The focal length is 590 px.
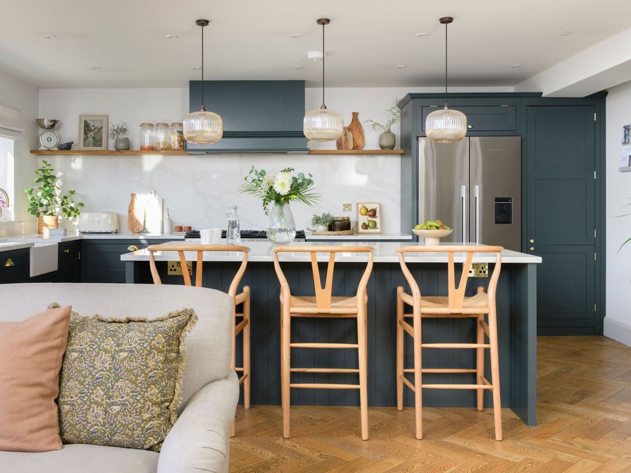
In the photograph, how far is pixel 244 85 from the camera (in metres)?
5.50

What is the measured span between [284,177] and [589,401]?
7.31ft

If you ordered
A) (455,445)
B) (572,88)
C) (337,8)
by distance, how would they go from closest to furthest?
(455,445) → (337,8) → (572,88)

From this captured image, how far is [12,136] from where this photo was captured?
522 centimetres

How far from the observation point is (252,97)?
5.50m

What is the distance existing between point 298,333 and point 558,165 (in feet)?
11.0

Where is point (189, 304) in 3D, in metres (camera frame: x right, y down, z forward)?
(-0.40, 0.21, 1.83)

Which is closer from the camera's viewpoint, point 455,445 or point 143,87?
point 455,445

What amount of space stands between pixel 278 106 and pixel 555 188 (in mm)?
2641

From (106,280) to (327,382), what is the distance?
2.94 m

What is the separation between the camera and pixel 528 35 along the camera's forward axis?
4.30m

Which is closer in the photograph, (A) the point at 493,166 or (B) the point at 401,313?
(B) the point at 401,313

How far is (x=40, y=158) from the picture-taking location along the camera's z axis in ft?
19.3

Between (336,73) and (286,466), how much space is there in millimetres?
3758

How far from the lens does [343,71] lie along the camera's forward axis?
5306 mm

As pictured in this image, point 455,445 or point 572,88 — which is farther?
point 572,88

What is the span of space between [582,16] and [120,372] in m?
3.71

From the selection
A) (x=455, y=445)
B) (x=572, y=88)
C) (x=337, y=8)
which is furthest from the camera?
(x=572, y=88)

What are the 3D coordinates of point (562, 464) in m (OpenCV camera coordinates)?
(1.08, 1.00, 2.65)

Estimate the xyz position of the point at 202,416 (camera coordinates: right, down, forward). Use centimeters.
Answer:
(-29, 46, 148)

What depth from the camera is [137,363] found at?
5.09 feet

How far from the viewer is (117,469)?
141 centimetres

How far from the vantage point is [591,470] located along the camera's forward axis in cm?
260
